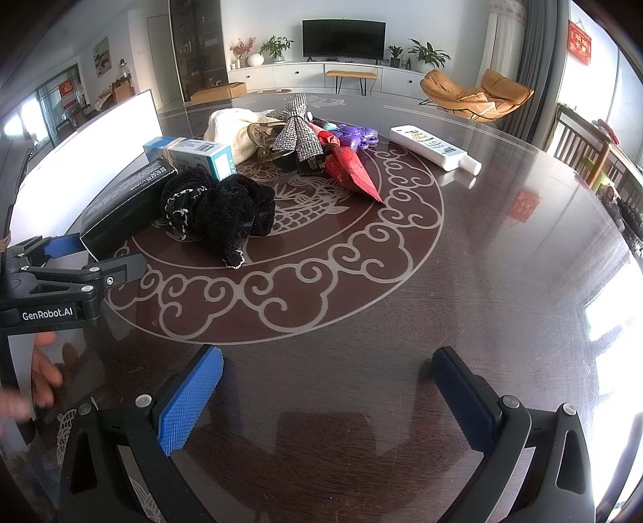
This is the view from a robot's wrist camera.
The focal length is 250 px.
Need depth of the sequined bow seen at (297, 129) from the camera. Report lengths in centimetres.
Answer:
18.0 cm
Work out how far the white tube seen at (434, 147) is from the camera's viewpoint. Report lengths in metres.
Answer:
0.225 m
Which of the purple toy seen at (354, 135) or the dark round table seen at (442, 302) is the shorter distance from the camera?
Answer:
The dark round table
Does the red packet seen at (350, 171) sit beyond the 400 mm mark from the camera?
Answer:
No
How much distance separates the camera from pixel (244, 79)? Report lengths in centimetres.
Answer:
218.3 cm
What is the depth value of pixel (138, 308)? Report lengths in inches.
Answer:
5.0 in
